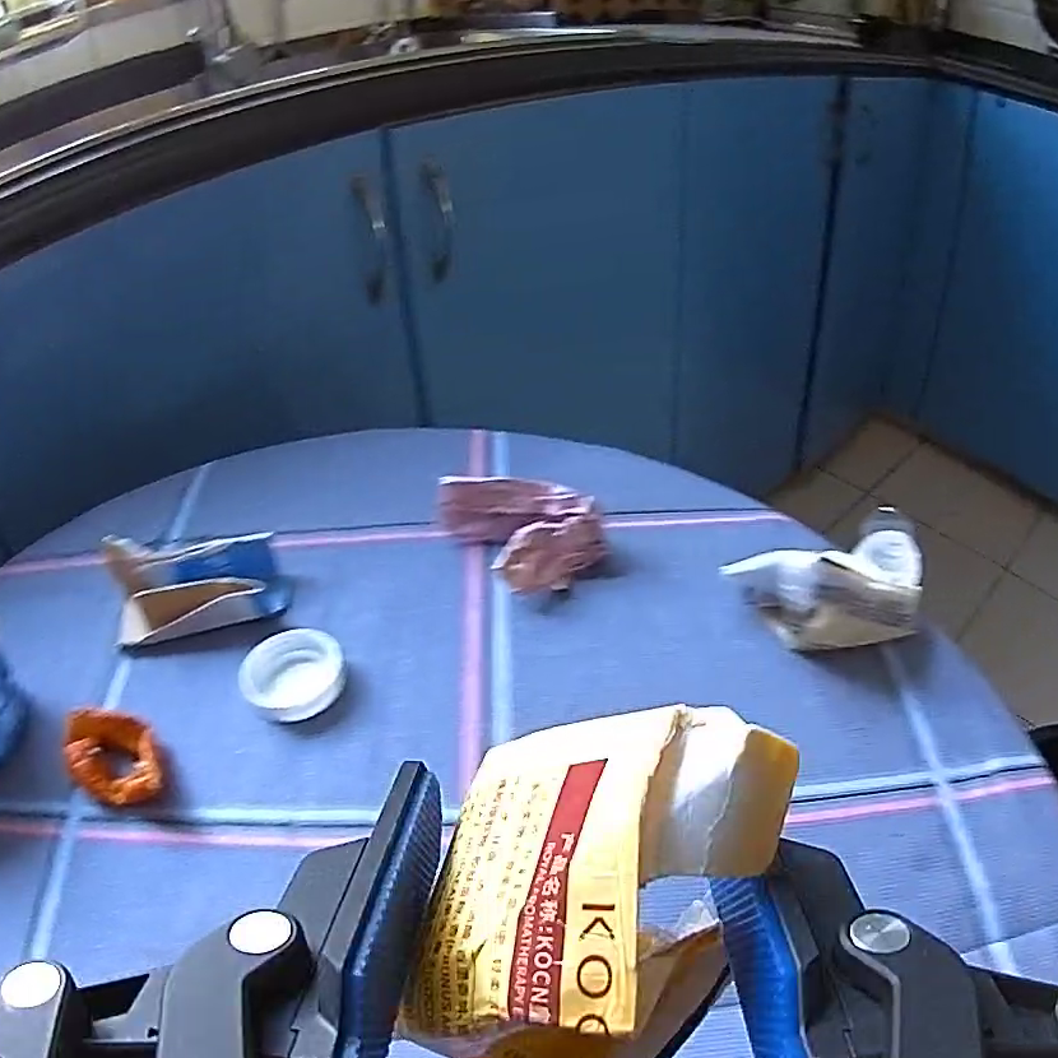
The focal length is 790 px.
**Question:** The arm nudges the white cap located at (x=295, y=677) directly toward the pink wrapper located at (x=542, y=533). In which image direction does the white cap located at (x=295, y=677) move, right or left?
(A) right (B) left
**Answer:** A

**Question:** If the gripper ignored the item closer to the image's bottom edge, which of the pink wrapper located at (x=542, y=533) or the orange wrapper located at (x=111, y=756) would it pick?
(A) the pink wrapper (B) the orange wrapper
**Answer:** A

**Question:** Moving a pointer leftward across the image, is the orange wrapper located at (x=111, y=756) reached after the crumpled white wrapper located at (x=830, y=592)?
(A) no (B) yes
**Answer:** B

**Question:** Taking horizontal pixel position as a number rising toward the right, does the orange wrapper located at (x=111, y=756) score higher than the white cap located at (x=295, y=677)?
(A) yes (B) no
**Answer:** B

